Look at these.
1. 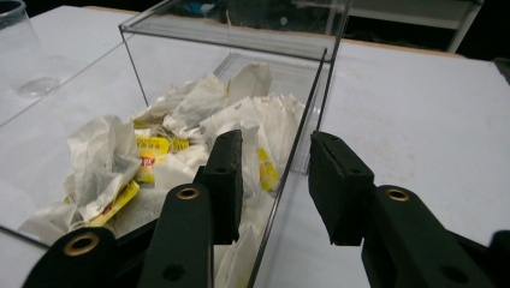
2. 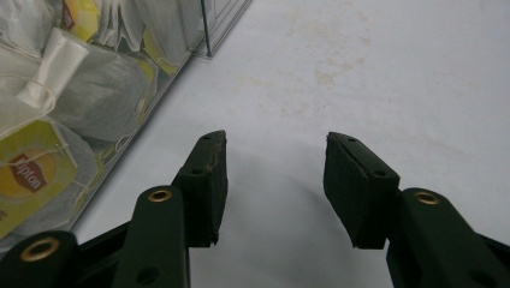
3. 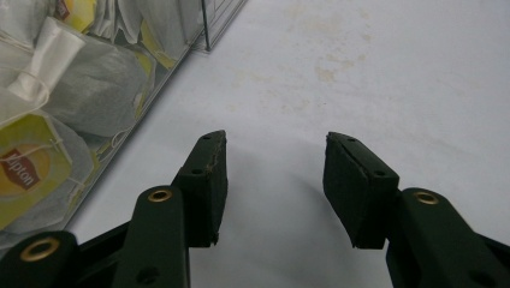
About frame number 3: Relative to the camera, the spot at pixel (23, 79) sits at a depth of 76 mm.
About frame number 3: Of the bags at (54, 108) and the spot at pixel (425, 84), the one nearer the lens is the bags at (54, 108).
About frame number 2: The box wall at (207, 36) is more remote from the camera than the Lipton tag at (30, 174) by 71 mm.
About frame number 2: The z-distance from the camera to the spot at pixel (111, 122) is 108 mm.
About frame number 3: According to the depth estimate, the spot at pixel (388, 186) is 68 mm from the camera.
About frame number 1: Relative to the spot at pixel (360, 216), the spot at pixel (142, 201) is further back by 63 mm.
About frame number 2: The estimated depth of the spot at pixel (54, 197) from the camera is 89 mm.
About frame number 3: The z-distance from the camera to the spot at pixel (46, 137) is 79 mm.
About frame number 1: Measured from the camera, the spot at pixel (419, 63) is 370 mm away.
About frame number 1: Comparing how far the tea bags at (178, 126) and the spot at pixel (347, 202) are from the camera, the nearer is the spot at pixel (347, 202).
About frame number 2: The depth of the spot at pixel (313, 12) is 194 mm.
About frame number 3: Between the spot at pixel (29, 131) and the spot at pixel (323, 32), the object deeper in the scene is the spot at pixel (323, 32).
